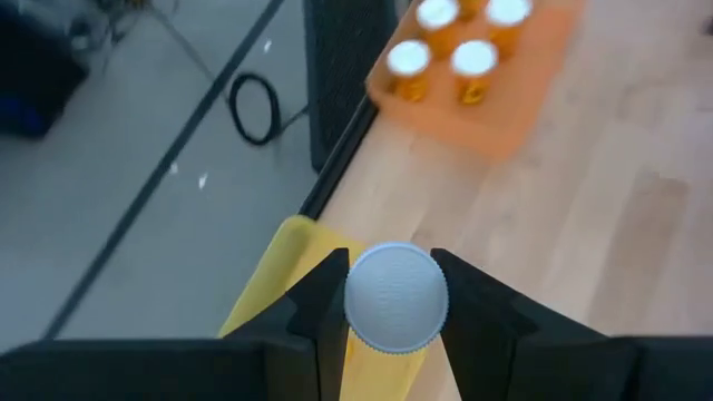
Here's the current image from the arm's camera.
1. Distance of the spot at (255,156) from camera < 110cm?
No
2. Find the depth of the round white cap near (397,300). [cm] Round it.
9cm
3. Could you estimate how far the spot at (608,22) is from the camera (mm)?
447mm
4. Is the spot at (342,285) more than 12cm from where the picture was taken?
No
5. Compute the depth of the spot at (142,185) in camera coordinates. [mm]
1566mm
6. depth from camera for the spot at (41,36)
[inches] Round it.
64in
